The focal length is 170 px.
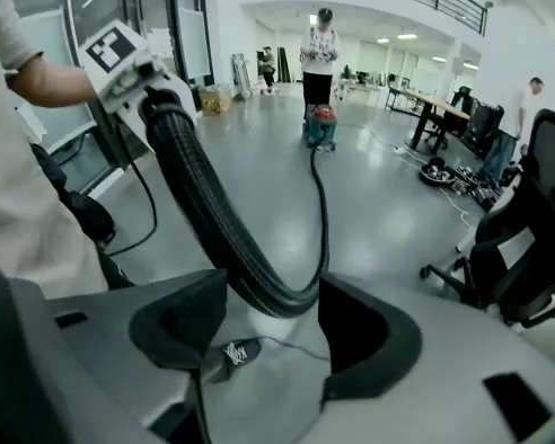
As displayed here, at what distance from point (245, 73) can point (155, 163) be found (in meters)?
3.406

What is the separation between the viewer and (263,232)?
118.0cm

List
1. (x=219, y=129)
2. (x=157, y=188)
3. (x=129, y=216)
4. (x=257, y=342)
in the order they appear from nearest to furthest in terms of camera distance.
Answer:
(x=257, y=342) → (x=129, y=216) → (x=157, y=188) → (x=219, y=129)

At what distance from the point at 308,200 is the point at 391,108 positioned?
472.8cm

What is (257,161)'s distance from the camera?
1727 mm

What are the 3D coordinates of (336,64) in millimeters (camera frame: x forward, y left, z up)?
(5979, -3068, 7524)

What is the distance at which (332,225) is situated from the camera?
1.219 m

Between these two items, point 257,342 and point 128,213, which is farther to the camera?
point 128,213

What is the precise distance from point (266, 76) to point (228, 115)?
11.584ft

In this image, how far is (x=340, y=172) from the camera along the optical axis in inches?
64.04

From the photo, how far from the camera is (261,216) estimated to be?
4.157 ft

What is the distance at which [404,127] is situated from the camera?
2.716 m

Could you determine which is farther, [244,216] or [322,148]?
[322,148]

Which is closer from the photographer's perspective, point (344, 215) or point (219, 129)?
point (344, 215)

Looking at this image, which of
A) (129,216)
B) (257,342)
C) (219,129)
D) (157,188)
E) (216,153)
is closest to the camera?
(257,342)

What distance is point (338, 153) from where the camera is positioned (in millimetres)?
1871

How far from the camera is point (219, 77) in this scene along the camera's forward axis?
2.673m

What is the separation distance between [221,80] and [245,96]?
0.751 m

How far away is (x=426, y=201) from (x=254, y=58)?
18.569ft

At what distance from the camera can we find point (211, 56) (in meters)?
2.318

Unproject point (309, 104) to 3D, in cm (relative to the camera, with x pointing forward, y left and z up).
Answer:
(186.5, -43.8, 150.8)

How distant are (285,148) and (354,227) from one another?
1257mm

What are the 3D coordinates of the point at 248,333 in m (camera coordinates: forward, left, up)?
(0.800, 0.136, -0.562)
